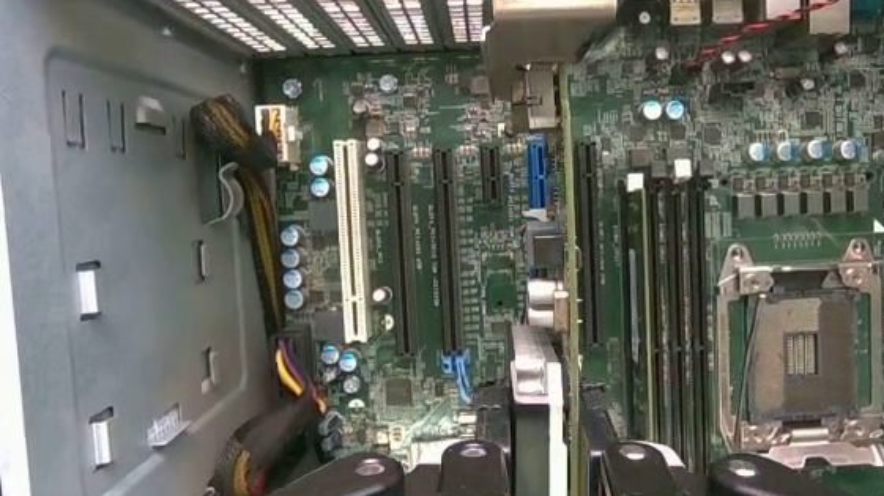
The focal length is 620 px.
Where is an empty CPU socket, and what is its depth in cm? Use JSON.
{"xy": [802, 353], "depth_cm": 27.9}
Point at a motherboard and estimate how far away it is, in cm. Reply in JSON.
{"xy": [459, 227], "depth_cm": 27.3}
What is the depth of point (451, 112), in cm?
27.2
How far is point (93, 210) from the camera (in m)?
0.158
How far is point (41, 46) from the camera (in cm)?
14.2
